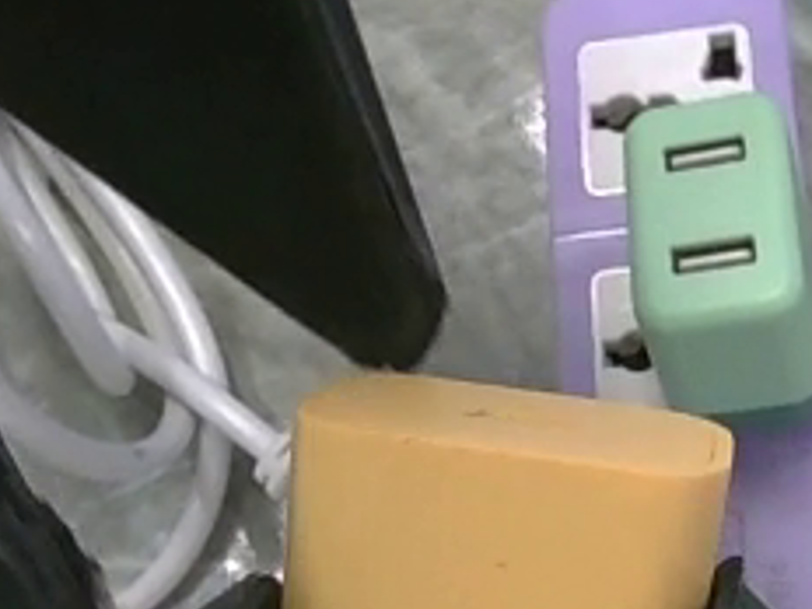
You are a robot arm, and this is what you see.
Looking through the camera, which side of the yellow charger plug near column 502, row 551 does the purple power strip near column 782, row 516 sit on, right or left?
Right
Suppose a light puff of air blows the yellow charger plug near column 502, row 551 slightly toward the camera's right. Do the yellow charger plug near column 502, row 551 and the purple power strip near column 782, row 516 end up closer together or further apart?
Closer together
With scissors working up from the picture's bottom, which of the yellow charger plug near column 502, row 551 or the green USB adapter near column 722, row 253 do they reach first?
The yellow charger plug
